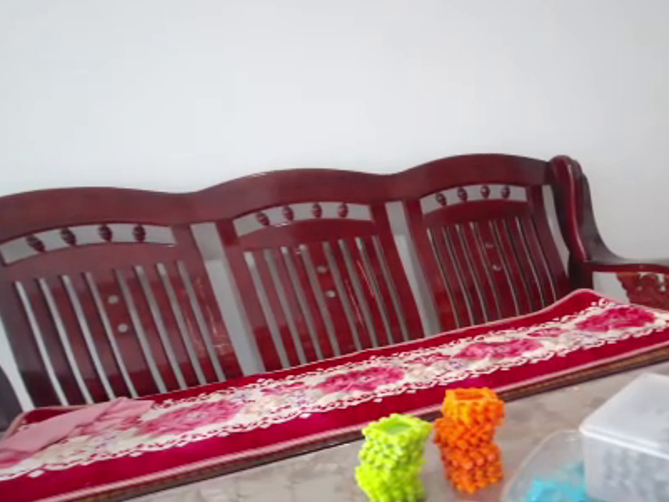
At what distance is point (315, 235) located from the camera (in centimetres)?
146.7

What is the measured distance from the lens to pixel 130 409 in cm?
125.6

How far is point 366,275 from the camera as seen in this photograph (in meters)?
1.47

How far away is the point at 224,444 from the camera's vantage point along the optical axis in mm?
928

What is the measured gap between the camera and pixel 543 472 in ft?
1.48

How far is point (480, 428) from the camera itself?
0.49m

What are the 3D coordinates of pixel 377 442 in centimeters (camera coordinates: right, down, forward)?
(4.1, 24.7, 48.6)

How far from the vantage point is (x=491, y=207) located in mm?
1539

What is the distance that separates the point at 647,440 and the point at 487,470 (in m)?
0.25

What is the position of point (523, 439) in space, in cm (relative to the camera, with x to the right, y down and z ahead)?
(22.7, 30.1, 57.1)

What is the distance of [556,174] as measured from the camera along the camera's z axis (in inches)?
60.40

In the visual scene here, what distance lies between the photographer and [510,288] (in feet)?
4.88

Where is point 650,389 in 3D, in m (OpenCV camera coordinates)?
(0.252, 0.143, 0.364)
